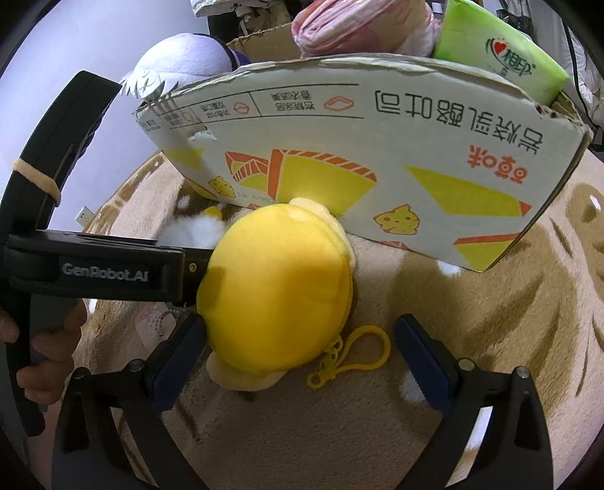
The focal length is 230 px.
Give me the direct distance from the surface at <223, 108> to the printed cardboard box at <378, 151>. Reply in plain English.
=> Estimated: 68 millimetres.
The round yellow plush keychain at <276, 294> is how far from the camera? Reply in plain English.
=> Maybe 97 millimetres.
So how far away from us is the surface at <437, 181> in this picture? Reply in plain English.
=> It's roughly 75 millimetres from the lens.
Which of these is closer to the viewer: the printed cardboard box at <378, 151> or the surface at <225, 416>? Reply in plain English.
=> the printed cardboard box at <378, 151>
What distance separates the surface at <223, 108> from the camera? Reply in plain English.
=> The depth is 85 millimetres.
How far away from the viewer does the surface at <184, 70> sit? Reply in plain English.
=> The camera is 81 millimetres from the surface at <184, 70>.
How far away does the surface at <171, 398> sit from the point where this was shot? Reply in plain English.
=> I'd estimate 64 millimetres.
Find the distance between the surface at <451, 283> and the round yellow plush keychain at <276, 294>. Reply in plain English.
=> I'd say 100 millimetres.
